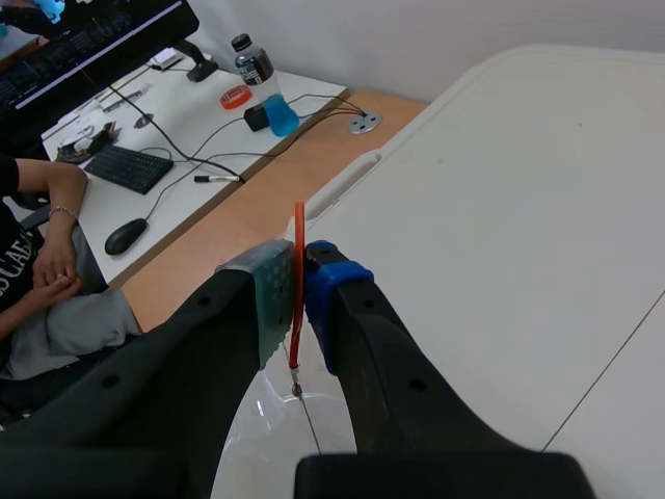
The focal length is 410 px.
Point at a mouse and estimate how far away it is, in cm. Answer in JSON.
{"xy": [124, 236], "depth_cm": 86.8}
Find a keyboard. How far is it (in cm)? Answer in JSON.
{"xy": [124, 169], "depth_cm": 110.2}
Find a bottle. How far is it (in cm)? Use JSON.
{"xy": [256, 70], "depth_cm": 82.7}
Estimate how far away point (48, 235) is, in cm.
102.0
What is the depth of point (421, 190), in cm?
36.9
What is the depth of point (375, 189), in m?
0.389
